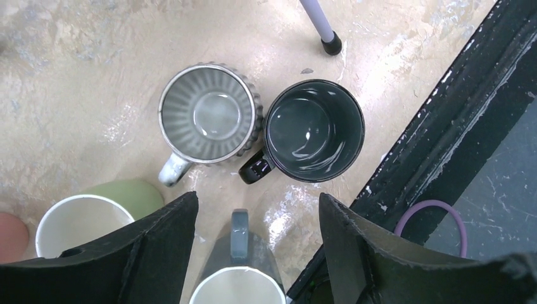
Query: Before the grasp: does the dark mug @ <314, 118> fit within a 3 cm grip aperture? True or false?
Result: False.
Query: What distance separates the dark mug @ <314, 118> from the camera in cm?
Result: 31.5
